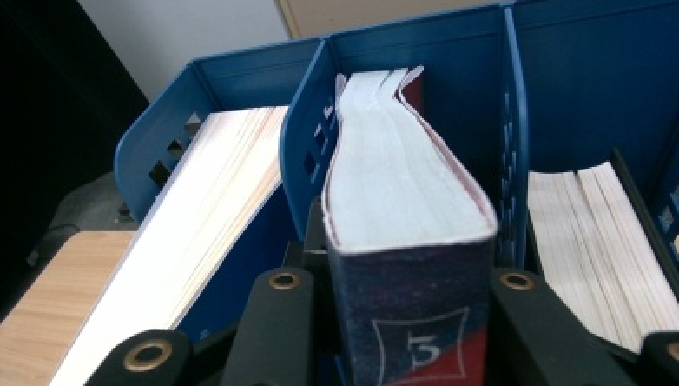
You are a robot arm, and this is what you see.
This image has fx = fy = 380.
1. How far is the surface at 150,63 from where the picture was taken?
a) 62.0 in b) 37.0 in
a
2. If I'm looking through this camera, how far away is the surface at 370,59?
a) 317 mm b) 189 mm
b
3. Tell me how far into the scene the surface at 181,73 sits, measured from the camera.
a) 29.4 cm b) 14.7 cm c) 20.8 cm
c
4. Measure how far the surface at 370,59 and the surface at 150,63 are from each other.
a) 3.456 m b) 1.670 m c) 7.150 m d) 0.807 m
b
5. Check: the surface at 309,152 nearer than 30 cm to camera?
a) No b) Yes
b
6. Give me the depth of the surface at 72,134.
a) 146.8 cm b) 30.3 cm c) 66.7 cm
a
